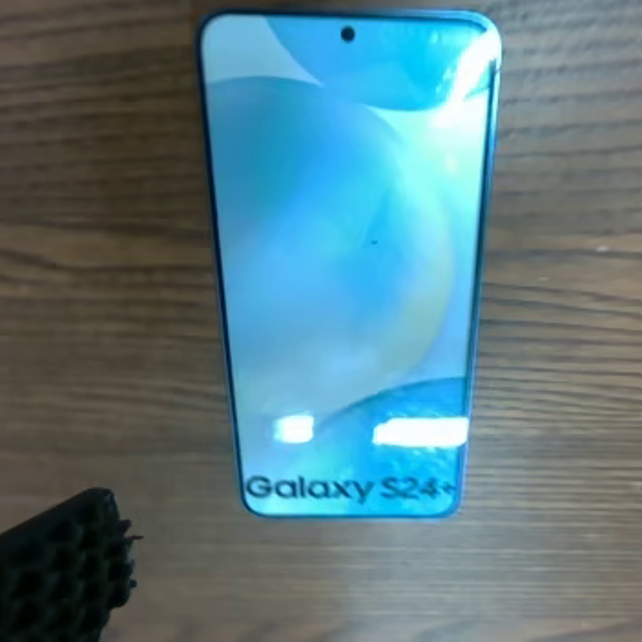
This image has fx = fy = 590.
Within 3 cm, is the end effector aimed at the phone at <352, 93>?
no
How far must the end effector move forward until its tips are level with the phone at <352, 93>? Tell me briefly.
The phone at <352, 93> is 8.9 cm ahead.
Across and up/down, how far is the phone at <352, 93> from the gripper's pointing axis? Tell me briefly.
Go 1.3 cm left and 5.6 cm up.
